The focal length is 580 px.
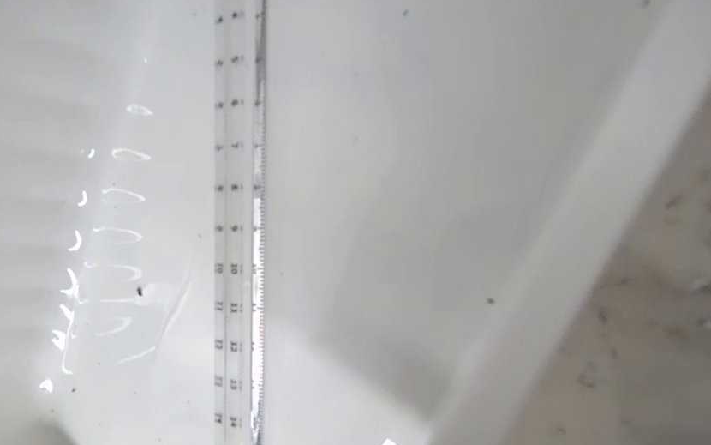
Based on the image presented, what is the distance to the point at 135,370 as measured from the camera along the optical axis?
0.553ft

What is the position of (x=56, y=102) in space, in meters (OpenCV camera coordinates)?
(-0.090, -0.034, 0.165)

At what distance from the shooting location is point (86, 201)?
0.580 ft

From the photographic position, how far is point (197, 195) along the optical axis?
158 mm

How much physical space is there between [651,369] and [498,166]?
0.04 metres

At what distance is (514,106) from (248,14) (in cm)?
6.8

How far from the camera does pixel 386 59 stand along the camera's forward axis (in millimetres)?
136

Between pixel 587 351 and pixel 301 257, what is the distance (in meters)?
0.06

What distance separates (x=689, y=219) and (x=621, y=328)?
2.0cm

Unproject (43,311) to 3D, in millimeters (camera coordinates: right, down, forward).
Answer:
(-108, 28, 180)

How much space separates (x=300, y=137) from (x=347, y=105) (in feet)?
0.04

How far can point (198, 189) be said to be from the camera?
0.16 m

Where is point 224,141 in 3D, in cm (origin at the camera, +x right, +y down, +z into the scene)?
(-3.6, -2.0, 15.5)

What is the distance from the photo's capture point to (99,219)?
6.92 inches

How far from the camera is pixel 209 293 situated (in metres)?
0.16

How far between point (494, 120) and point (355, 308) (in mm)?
46

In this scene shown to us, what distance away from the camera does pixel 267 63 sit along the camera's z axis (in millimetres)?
150

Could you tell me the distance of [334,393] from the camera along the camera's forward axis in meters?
0.14
